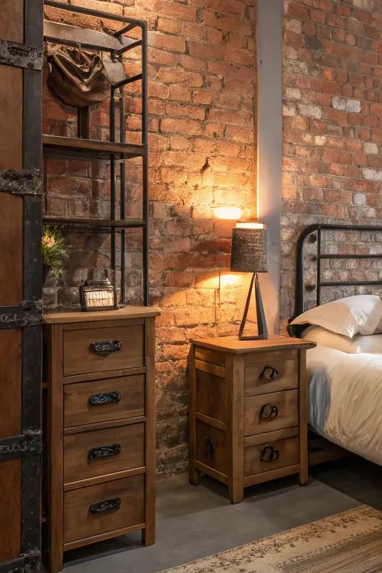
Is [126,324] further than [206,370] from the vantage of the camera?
No

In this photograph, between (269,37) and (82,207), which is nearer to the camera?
(82,207)

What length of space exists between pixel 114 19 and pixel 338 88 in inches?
65.1

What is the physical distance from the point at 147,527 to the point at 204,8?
8.31 feet

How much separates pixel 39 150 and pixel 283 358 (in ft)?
5.79

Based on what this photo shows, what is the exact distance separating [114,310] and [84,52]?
1185 mm

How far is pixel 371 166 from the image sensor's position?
418 centimetres

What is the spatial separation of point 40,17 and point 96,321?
116 centimetres

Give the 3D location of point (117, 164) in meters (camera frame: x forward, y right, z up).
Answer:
(3.12, -0.35, 0.59)

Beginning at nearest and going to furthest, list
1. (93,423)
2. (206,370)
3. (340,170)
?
(93,423), (206,370), (340,170)

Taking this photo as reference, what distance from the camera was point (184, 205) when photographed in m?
3.34

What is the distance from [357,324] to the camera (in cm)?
347

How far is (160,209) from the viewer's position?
10.7 feet

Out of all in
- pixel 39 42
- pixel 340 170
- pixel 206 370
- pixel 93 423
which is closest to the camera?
pixel 39 42

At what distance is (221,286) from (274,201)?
59 centimetres

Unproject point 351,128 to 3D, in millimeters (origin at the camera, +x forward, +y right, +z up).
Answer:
(4056, 1044, 1026)

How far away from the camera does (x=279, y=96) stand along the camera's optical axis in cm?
366

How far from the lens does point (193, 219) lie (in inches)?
133

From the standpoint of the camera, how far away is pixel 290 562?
2482mm

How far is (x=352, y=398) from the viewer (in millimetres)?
3055

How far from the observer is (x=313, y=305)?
394 cm

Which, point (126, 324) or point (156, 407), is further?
point (156, 407)

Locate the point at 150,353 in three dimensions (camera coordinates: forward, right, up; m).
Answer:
(2.68, -0.16, -0.27)
